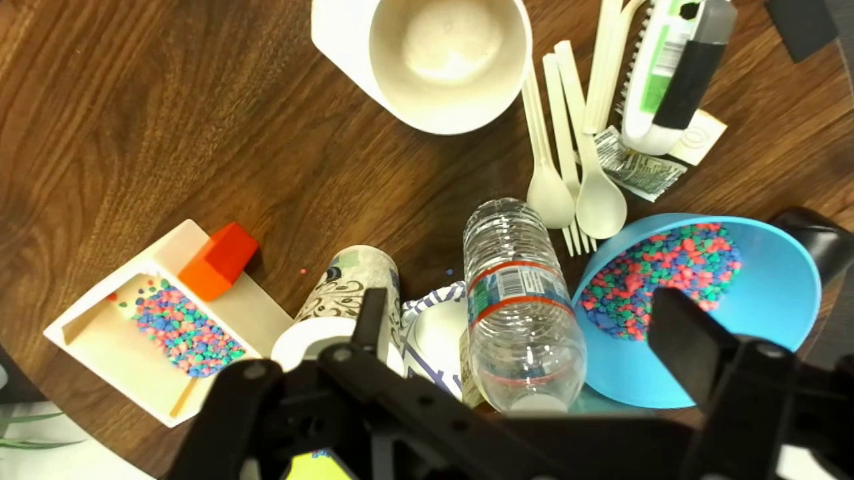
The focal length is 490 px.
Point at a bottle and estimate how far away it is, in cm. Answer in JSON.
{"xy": [526, 341], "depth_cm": 23.7}
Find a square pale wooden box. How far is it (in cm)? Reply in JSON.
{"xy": [93, 331], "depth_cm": 41.8}
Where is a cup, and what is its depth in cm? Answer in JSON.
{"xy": [449, 45], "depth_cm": 32.6}
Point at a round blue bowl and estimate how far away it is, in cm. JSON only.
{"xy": [772, 299], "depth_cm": 38.1}
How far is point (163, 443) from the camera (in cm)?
55.2
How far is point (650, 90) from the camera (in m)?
0.303
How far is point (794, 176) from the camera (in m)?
0.368
